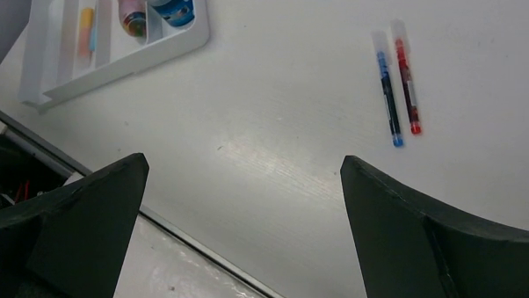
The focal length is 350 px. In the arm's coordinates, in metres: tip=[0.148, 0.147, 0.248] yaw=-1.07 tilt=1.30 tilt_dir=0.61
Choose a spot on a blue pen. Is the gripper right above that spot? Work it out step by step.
Blue pen: at (380, 37)
Spot straight below the gripper: (338, 222)
Error right in the image: about 0.067 m
Error up in the image: about 0.208 m
Image right, in the arm's axes = (cos(yaw), sin(yaw)) = (cos(-1.07), sin(-1.07)) = (0.480, -0.877)
Image up, in the arm's axes = (-sin(yaw), cos(yaw)) = (0.877, 0.480)
Move = error right * image right + error up * image up = 0.067 * (0.480, -0.877) + 0.208 * (0.877, 0.480) = (0.215, 0.041) m
New position = tip + move = (0.148, 0.147) + (0.215, 0.041) = (0.363, 0.188) m
Length of the move = sqrt(0.215^2 + 0.041^2) = 0.219 m
Lined up (within 0.02 m)? 0.219 >= 0.02, so no
